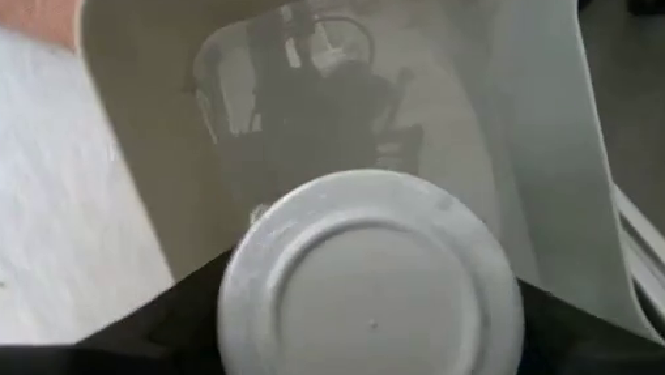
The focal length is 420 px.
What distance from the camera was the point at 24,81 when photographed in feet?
0.589

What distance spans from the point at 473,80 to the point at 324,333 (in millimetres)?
162

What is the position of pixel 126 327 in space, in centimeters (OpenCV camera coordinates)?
(-3.1, 2.1, 6.1)

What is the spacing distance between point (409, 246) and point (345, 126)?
0.134 metres

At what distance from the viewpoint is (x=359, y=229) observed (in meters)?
0.065

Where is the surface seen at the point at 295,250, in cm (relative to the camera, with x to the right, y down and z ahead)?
(-0.6, 0.9, 6.4)

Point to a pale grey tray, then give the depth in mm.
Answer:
(148, 148), 129 mm

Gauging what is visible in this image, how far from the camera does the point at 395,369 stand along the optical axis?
0.205 feet

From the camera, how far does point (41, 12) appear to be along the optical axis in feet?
0.538

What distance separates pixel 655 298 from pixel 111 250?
22.2cm

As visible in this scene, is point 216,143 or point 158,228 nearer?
point 158,228

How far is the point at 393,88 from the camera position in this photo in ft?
0.631

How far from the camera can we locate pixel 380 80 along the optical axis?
191mm

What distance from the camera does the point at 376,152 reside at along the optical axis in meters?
0.196

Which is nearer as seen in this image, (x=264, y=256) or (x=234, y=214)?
(x=264, y=256)

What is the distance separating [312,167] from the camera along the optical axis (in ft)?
0.639

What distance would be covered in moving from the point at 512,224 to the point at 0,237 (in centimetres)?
24.3

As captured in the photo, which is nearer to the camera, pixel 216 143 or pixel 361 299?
pixel 361 299

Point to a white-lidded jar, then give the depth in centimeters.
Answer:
(373, 307), 6.3 centimeters
